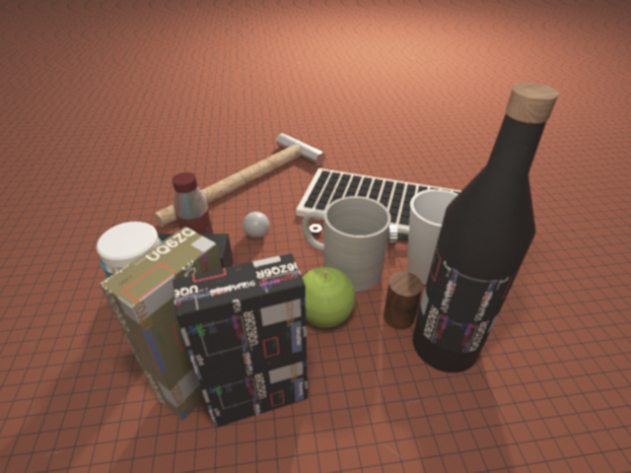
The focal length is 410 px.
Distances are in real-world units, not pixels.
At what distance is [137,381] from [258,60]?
104.8cm

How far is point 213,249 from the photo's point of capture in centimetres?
34.8

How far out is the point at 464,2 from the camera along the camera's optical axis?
5.993 ft

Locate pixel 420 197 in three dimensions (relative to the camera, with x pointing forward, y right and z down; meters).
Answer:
(0.525, 0.134, -0.050)

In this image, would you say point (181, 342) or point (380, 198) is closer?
point (181, 342)

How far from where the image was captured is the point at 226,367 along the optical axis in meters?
0.35

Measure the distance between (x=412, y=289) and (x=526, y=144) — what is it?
0.21m

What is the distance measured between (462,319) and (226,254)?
30.1cm

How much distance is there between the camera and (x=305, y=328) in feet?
1.15

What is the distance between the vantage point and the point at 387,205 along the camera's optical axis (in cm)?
65.9

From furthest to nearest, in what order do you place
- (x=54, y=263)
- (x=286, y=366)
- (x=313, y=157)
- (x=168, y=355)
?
(x=313, y=157)
(x=54, y=263)
(x=286, y=366)
(x=168, y=355)

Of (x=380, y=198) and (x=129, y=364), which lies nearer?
(x=129, y=364)

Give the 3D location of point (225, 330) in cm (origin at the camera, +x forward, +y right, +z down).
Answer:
(31.9, -7.0, 7.3)

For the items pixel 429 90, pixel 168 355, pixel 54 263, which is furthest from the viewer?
pixel 429 90

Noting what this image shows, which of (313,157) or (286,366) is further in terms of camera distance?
(313,157)

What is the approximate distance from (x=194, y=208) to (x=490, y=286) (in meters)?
0.37

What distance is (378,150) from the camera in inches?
32.60

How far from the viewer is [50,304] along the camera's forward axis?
52.6 centimetres

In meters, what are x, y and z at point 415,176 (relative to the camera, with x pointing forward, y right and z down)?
(0.754, 0.183, -0.109)

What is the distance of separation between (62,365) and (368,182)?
0.51 metres

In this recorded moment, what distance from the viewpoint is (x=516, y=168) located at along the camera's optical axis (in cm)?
30.8

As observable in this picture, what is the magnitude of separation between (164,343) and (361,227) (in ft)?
1.03

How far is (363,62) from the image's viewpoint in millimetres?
1225
